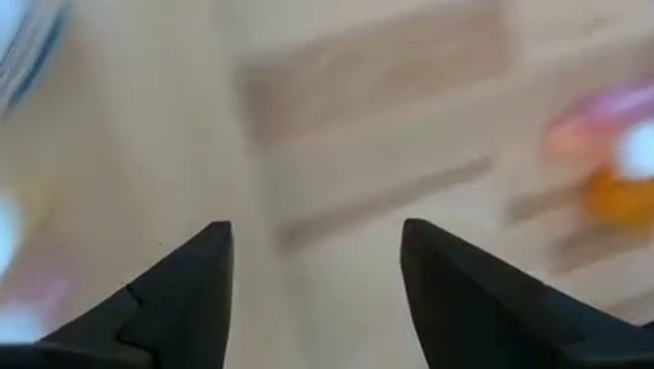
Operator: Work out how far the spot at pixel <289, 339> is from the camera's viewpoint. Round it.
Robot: approx. 0.25 m
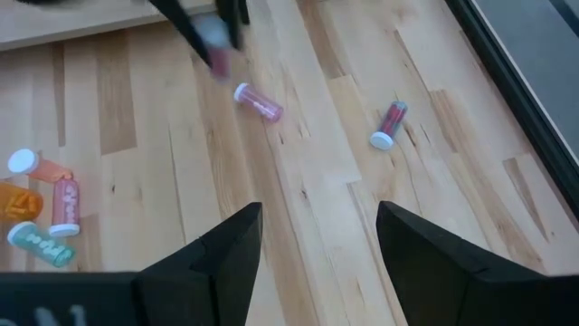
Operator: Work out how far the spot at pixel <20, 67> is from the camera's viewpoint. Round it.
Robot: approx. 0.41 m
